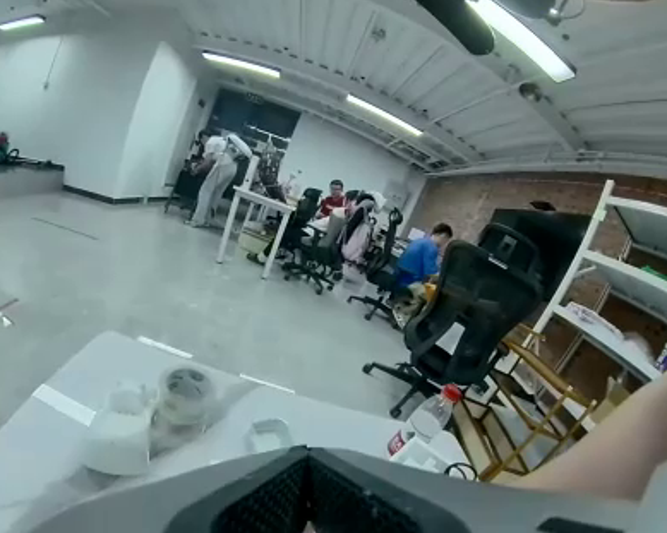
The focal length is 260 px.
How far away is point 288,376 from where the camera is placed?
1.280 meters

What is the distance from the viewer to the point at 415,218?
5.387 metres

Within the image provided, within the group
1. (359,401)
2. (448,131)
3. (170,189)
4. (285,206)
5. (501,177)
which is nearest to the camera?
(359,401)

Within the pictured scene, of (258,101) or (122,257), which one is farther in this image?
(258,101)

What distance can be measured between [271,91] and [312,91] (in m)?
0.874

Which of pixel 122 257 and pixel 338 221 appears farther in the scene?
pixel 338 221

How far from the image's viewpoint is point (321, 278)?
3.174 metres

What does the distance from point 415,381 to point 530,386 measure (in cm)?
128.4

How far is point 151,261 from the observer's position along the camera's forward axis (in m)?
1.857

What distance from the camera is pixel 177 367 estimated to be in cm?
40.8

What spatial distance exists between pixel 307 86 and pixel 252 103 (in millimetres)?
1232

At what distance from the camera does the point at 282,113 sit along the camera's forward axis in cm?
479.8

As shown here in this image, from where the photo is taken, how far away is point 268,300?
6.903 ft

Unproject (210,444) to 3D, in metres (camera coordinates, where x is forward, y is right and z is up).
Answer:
(0.339, -0.207, -0.296)

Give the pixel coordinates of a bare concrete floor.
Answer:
[50, 244]

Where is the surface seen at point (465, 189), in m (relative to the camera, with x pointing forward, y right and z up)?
(4.249, 2.208, 1.346)

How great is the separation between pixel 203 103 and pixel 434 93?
412.0cm

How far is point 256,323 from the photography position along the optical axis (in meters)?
1.672
